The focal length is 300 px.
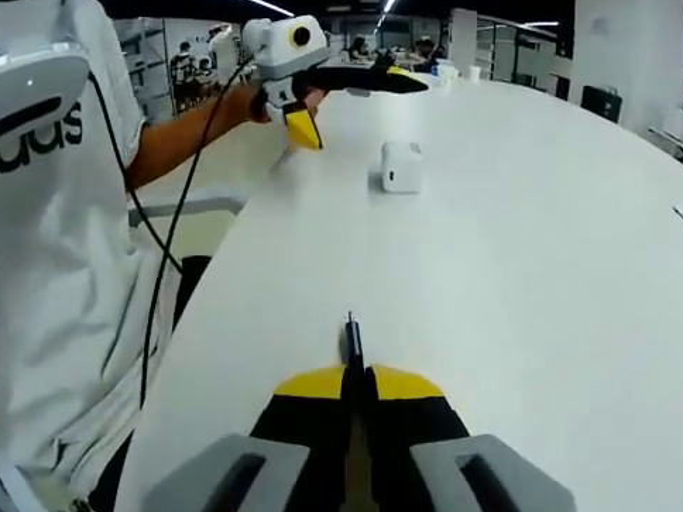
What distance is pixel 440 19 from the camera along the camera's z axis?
4.66m

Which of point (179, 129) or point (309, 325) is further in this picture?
point (179, 129)

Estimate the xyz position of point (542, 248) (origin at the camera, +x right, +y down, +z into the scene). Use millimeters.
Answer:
(154, -3, 192)

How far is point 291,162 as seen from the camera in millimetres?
344

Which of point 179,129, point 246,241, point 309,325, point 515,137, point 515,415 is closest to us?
point 515,415

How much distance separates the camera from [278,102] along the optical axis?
0.27m

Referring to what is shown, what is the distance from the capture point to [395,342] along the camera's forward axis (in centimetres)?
14.5

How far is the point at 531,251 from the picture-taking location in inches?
7.51

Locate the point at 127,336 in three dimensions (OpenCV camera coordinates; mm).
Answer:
(-224, 87, 245)

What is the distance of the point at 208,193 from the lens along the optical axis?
18.88 inches

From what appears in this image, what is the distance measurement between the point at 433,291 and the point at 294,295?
8.3cm

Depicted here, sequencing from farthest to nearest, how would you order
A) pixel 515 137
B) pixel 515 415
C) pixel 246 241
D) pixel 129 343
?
pixel 515 137
pixel 129 343
pixel 246 241
pixel 515 415

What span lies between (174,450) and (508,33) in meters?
7.39

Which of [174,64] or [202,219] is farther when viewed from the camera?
[174,64]

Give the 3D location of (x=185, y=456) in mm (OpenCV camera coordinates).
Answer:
(-70, 90, 97)

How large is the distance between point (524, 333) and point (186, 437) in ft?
0.58

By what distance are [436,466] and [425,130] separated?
47.9cm

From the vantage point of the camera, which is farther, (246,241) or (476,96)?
(476,96)

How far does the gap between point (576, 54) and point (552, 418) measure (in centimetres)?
382.8

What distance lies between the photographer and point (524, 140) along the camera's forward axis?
41.8 cm

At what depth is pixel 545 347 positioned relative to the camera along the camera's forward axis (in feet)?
0.42

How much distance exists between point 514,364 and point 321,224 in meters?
0.17

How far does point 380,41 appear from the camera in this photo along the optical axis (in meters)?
5.14
